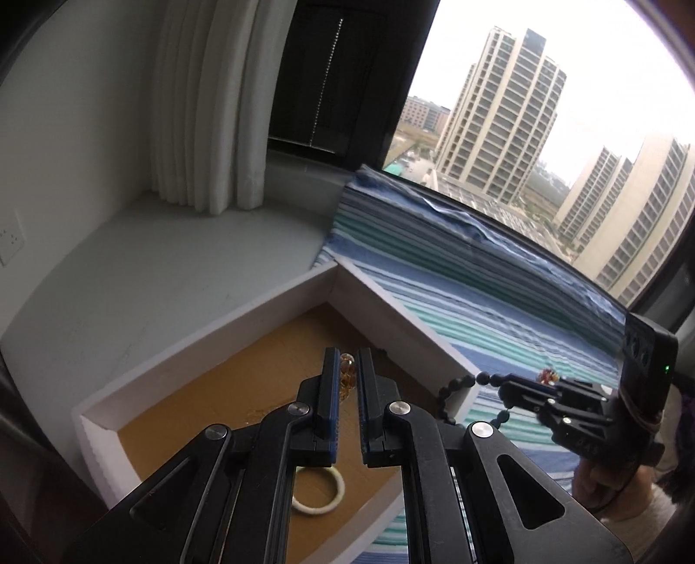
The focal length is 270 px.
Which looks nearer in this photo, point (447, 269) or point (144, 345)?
point (144, 345)

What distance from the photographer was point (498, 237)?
2.087 feet

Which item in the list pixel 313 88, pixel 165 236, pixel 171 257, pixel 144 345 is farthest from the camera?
pixel 313 88

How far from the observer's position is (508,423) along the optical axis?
0.40 metres

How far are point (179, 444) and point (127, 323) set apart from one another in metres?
0.24

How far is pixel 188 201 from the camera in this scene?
604mm

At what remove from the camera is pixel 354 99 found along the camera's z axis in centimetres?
58.8

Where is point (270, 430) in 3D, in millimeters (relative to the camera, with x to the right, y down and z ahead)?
(-21, 40, 64)

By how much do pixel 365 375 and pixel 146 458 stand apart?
0.37 meters

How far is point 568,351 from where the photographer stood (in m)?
0.58

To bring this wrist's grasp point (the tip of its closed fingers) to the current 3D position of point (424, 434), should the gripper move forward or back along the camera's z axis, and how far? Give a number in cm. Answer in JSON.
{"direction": "back", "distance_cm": 6.8}

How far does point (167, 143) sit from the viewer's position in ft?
1.63

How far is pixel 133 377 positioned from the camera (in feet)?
0.74

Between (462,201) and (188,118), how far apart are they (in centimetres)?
76.9

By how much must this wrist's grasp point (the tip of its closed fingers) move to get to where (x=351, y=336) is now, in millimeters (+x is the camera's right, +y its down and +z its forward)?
(10, 53, 333)

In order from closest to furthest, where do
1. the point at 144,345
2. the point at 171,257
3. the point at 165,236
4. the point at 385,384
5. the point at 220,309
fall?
the point at 385,384 → the point at 144,345 → the point at 220,309 → the point at 171,257 → the point at 165,236

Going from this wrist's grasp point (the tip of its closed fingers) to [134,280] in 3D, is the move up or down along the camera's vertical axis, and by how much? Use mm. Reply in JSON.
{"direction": "up", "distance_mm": 48}

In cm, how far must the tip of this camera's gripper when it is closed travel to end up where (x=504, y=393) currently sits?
14.7

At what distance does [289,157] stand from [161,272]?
1.513 ft

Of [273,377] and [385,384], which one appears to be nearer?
[385,384]

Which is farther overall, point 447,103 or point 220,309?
point 447,103

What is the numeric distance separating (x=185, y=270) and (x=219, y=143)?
0.961 feet

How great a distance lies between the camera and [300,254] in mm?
587

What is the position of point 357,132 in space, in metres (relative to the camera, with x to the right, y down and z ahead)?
(0.032, -0.420, 0.641)

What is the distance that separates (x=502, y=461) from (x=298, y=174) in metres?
0.69

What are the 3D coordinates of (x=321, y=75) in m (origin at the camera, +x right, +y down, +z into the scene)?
(-0.066, -0.572, 0.556)

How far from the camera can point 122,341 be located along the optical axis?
33.5 centimetres
